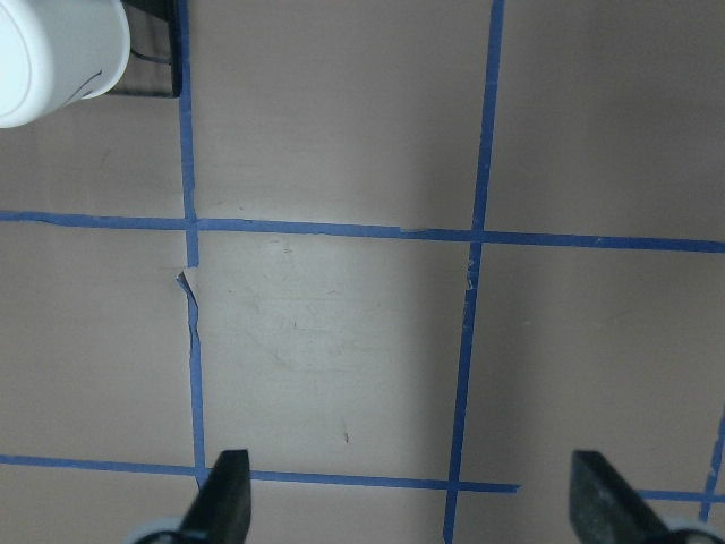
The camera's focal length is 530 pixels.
Straight-line distance, the surface at (380, 409) to the surface at (534, 18): 349 millimeters.
Measured from the camera, the farther of the surface at (648, 120) and the surface at (314, 460) is the surface at (314, 460).
The distance from the camera to the surface at (87, 185) is 439 millimeters.
Measured from the camera, the surface at (99, 393) is 486 millimeters away.
The camera is separated from the surface at (380, 409) by 482 millimeters.
Relative to the camera, the surface at (534, 18) sits at a depth of 399 millimeters.
